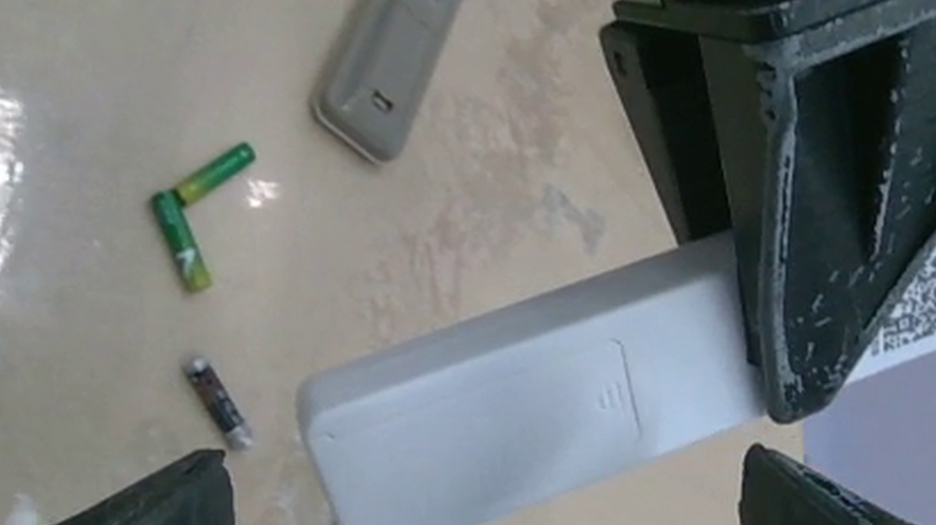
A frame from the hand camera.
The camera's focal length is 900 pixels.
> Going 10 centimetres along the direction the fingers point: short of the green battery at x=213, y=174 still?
yes
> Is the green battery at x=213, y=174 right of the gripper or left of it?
I'd say left.
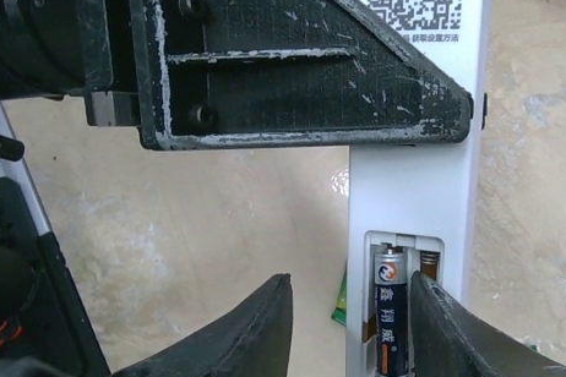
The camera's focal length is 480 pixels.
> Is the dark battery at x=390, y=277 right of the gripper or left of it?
I'd say right.
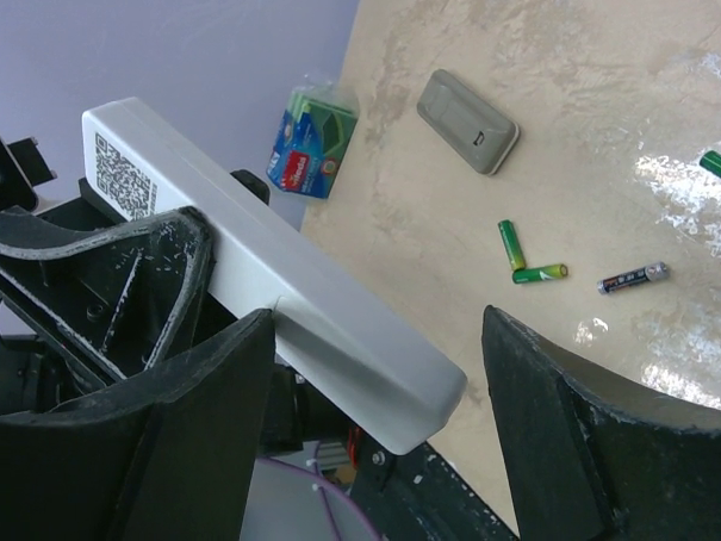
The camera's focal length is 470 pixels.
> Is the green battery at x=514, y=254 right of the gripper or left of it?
I'd say right.
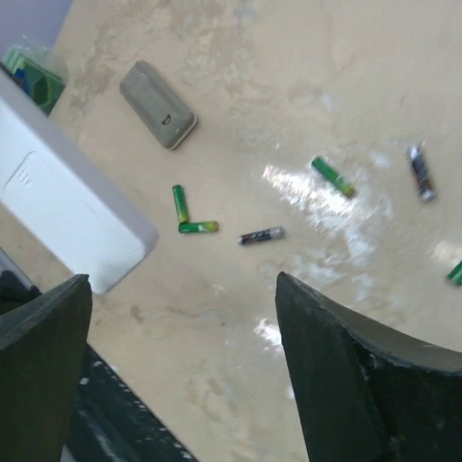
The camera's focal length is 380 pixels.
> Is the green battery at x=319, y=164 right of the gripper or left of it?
I'd say right.
